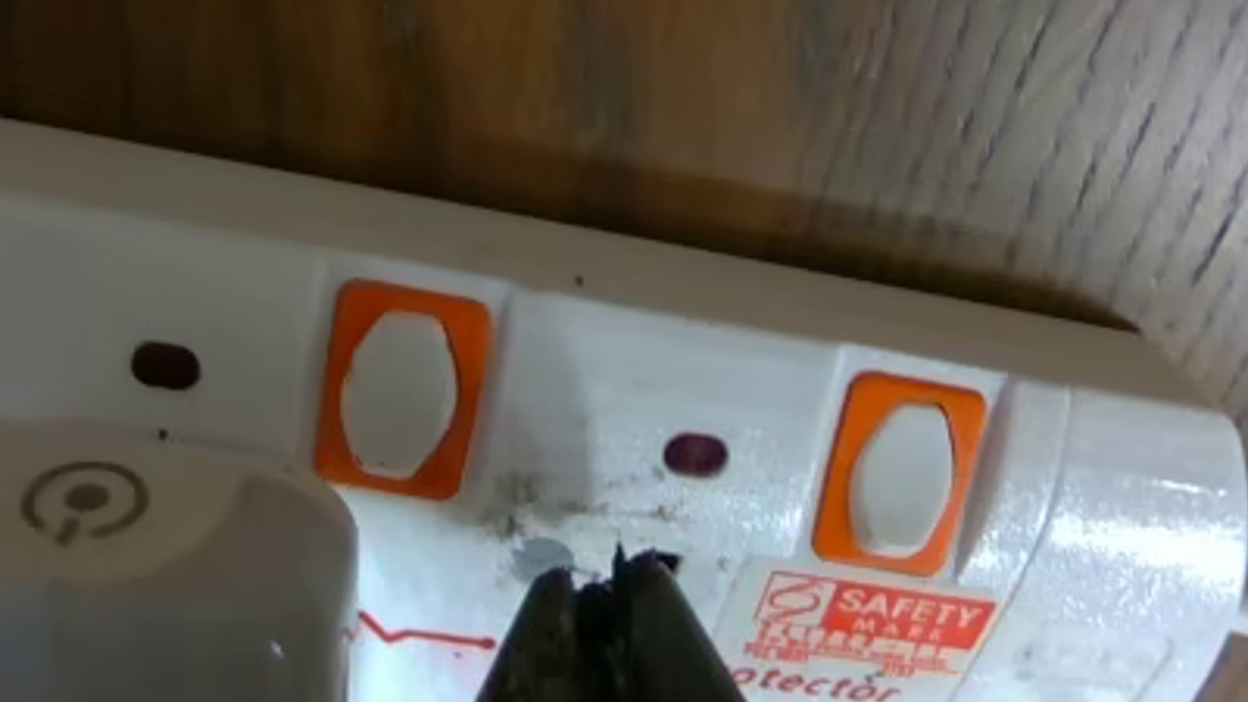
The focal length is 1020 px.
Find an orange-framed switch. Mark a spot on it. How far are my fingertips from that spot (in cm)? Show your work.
Where the fingertips would meet: at (572, 656), depth ≈ 9.5 cm
Orange-framed switch: at (413, 335), depth ≈ 10.7 cm
Forward = object depth - fingertip depth = 10.7 - 9.5 = 1.2 cm
Right of the fingertips ≈ -1.7 cm
Down from the fingertips ≈ -3.0 cm
Straight-line distance = √(forward² + right² + down²) = √(1.2² + (-1.7)² + (-3.0)²) = 3.7 cm
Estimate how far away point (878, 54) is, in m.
0.114
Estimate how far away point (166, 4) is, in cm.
11.0
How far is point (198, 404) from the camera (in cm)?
10.5
